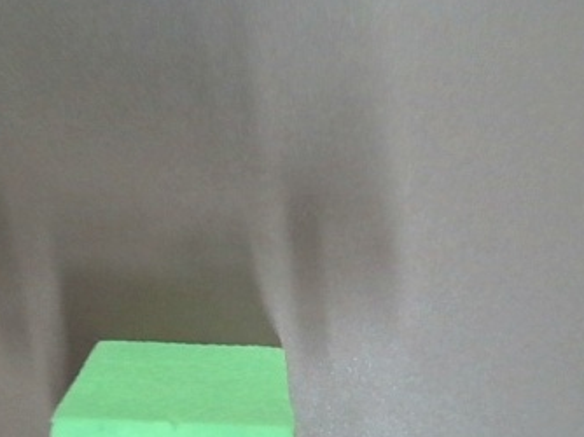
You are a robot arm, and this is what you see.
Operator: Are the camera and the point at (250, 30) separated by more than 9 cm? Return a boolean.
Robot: True
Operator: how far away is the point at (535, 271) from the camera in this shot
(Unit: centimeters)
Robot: About 21.7 cm.
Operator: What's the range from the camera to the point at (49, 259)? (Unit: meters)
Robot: About 0.208 m.
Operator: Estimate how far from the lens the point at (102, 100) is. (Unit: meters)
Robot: About 0.203 m.
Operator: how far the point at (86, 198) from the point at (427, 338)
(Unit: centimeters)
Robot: About 11.6 cm.
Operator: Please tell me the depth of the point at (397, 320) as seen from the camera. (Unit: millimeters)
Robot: About 217 mm.
